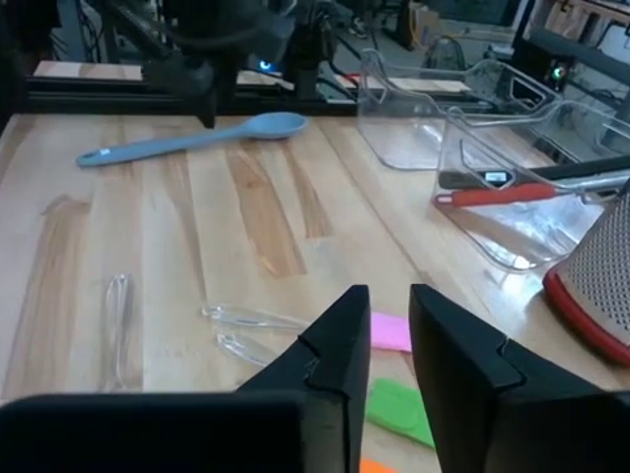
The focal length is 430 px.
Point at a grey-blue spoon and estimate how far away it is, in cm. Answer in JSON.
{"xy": [277, 125], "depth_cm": 56.5}
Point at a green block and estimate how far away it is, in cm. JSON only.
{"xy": [394, 401], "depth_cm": 28.8}
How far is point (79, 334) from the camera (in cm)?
29.0
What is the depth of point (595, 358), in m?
0.357
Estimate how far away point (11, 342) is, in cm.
27.6
